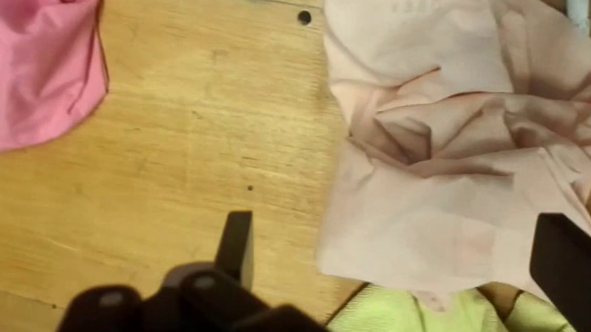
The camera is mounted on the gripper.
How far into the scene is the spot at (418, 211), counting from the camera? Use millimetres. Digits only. 293
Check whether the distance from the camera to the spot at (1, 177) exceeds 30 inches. no
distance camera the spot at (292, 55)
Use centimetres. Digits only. 36.0
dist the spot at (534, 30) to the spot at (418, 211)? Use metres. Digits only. 0.131
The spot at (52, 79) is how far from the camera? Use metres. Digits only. 0.379
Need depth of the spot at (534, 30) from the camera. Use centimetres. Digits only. 31.1
